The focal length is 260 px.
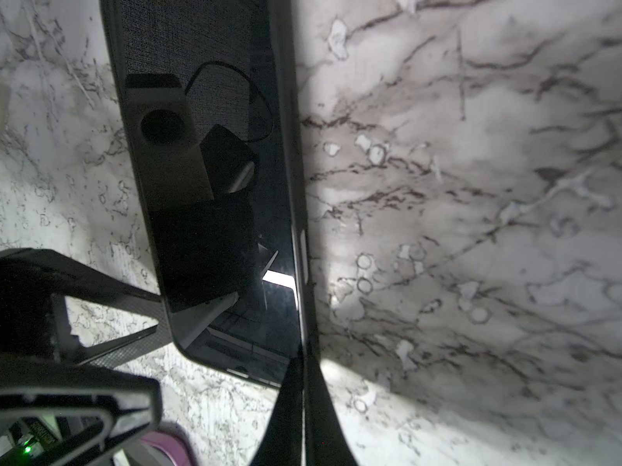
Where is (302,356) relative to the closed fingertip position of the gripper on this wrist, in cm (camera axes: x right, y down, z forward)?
(0.0, -0.3, 0.6)

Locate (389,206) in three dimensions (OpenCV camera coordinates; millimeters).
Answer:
(24, -8, 79)

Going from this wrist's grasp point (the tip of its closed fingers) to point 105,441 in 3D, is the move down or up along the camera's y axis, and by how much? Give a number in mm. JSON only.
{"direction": "down", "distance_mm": 17}

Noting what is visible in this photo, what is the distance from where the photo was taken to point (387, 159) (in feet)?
0.251

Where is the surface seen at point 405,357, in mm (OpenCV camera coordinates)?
(32, 39, 90)

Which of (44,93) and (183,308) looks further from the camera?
(44,93)

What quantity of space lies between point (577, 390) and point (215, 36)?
14.2 cm

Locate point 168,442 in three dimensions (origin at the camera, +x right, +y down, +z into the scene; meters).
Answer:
(-0.090, 0.124, 0.166)

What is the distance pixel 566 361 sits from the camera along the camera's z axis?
71 millimetres

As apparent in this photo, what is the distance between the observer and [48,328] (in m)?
0.121

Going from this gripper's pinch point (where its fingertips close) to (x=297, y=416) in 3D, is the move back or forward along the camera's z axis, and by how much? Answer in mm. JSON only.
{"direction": "back", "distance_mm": 27}

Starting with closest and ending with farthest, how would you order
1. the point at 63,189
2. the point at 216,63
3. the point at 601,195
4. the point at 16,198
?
the point at 601,195 < the point at 216,63 < the point at 63,189 < the point at 16,198

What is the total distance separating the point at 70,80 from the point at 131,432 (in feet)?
0.524

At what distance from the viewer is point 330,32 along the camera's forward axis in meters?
0.074

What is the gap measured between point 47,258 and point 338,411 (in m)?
0.147

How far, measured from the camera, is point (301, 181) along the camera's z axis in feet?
0.290

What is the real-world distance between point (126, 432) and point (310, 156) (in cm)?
10.6

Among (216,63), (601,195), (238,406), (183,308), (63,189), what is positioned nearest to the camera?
(601,195)

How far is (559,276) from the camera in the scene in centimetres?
6.7

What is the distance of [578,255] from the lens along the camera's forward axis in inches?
2.52

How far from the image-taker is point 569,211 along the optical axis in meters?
0.063

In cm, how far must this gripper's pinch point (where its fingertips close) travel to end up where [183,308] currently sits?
5.9

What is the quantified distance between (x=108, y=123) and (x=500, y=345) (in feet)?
0.598

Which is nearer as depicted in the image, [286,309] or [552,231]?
[552,231]

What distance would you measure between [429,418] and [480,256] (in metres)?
0.057

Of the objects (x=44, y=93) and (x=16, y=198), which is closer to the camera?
(x=44, y=93)

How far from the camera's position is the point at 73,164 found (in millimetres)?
150
